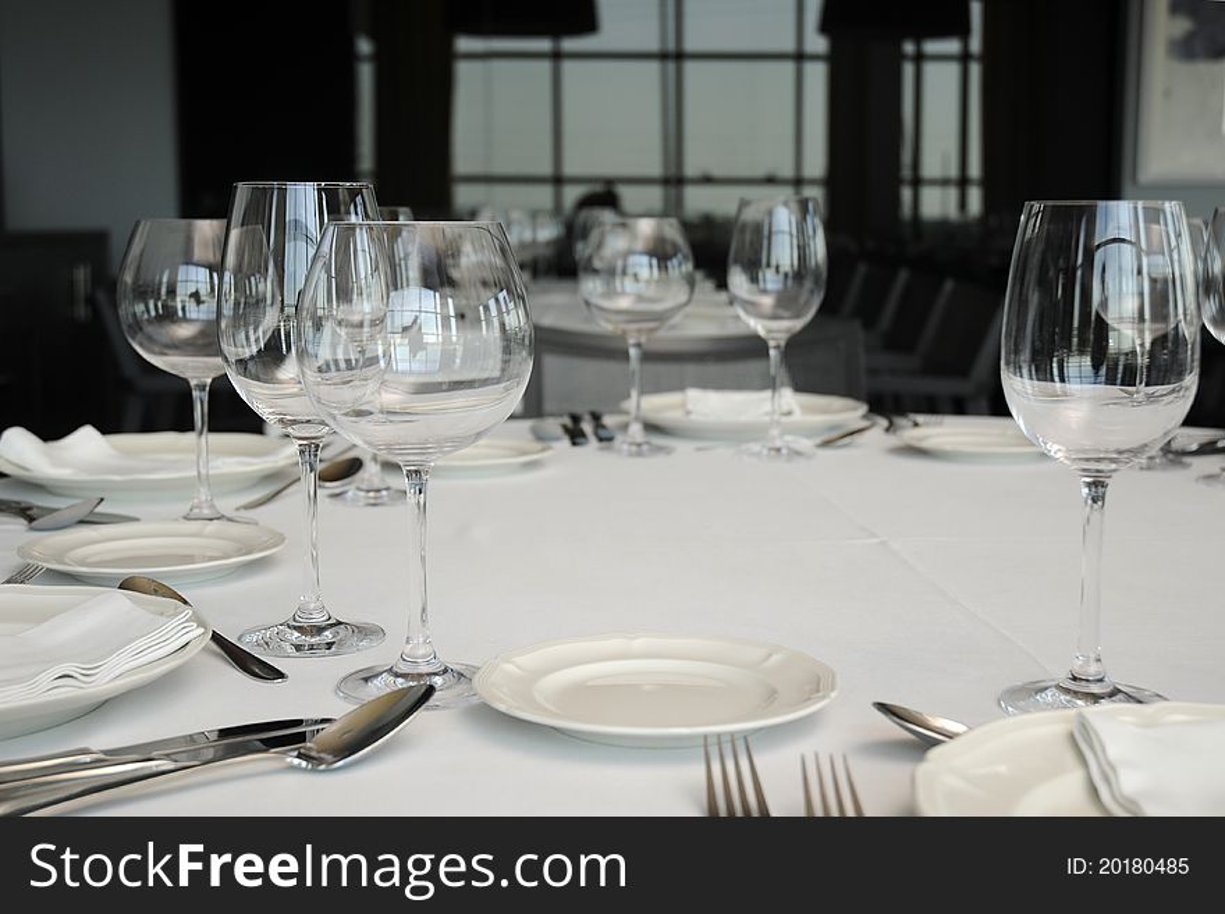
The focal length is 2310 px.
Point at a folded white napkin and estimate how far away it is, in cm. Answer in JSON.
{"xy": [737, 404], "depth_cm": 209.0}
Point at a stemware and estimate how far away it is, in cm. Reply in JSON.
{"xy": [1096, 376], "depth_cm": 110.1}
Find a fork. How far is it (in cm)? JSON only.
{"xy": [727, 783], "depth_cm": 98.8}
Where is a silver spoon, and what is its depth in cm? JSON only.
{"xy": [325, 480], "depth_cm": 172.5}
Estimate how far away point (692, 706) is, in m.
1.106
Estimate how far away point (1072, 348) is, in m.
1.099
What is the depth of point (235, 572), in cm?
141.2
